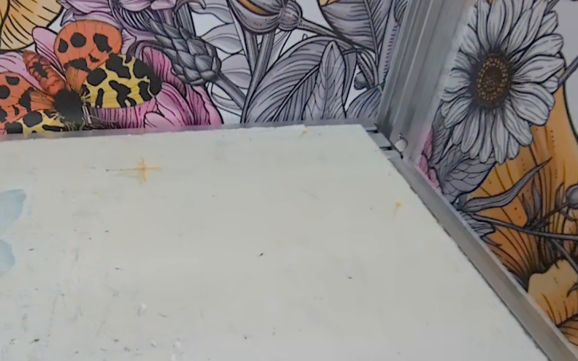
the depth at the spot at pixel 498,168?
Estimated at 406 mm.
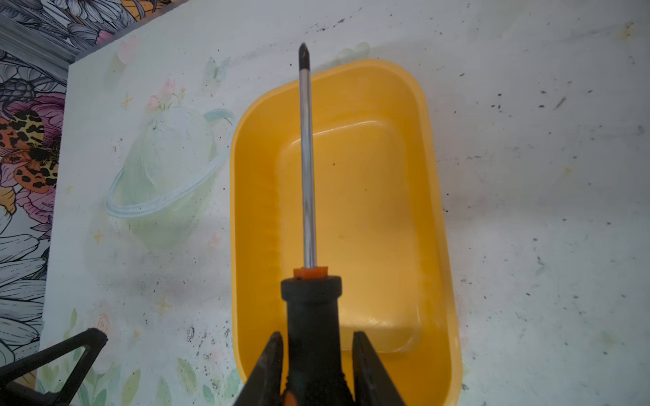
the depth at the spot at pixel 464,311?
Estimated at 186 mm.
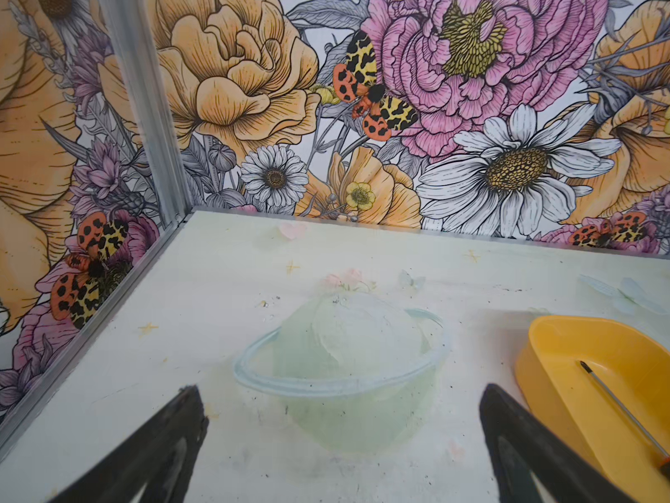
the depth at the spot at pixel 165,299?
Estimated at 407 mm.
